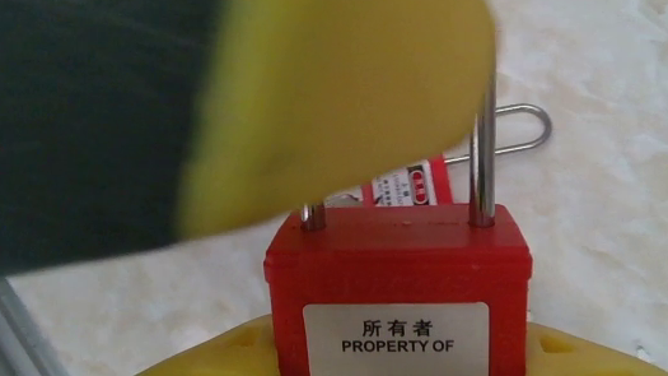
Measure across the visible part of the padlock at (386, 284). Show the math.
Actual size: about 3.7 cm
Edge pixels: (271, 299), (531, 266)
Size in the image = sqrt((531 - 271)^2 + (299 - 266)^2) = 262 px
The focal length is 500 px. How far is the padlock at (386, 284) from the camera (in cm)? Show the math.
Depth = focal length * actual size / size in the image = 500 * 3.7 / 262 = 7.1 cm
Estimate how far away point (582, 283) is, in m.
0.240
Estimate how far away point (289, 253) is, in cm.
7.0
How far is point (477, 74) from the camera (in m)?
0.062
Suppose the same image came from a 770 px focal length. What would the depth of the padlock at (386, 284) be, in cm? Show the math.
Depth = focal length * actual size / size in the image = 770 * 3.7 / 262 = 10.9 cm
